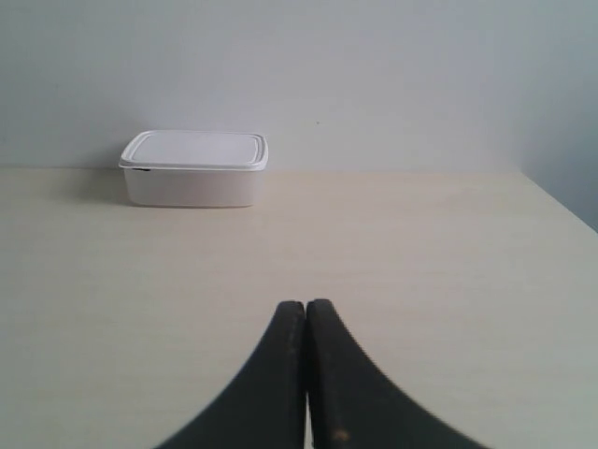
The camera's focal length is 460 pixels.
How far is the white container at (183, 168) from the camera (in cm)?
57.0
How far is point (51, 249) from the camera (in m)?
0.51
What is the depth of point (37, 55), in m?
0.63
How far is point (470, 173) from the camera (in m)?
0.75
